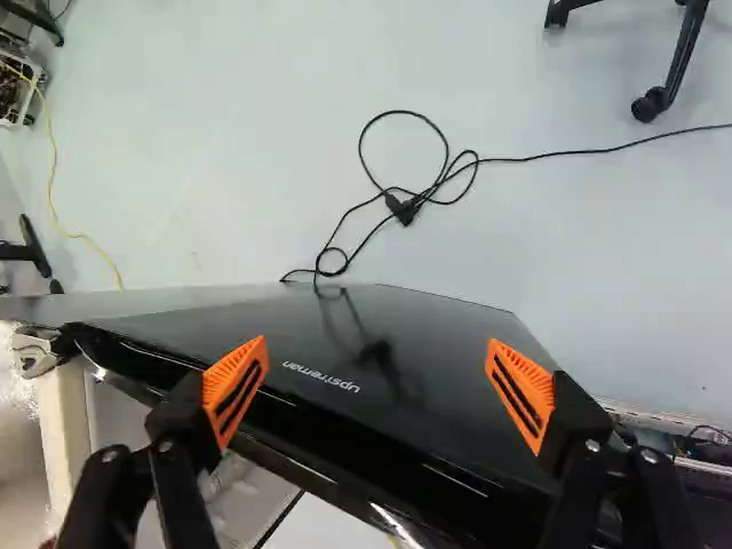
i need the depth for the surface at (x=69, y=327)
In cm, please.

23.4 cm

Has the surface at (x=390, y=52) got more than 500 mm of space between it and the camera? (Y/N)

Y

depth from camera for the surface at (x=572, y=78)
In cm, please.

76.6 cm

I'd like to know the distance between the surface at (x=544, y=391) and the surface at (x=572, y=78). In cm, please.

102.5 cm

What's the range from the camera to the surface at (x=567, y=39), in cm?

76.4 cm

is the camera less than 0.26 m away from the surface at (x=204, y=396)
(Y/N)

Y

